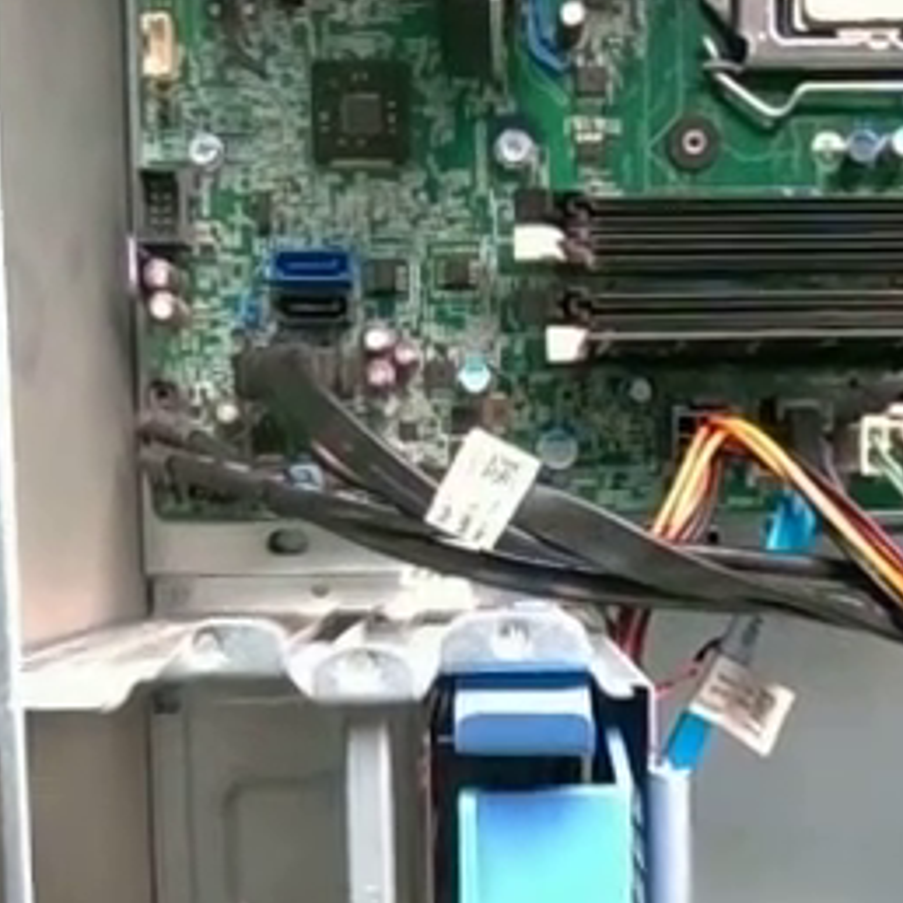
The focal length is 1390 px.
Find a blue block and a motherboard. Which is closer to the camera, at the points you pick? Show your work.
Blue block: pixel (547, 855), depth ≈ 16.7 cm
Motherboard: pixel (610, 103), depth ≈ 29.7 cm
Compare the depths: 16.7 < 29.7
Closer to the camera: blue block
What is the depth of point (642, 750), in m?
0.177
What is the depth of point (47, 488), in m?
0.236
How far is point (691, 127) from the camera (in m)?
0.297
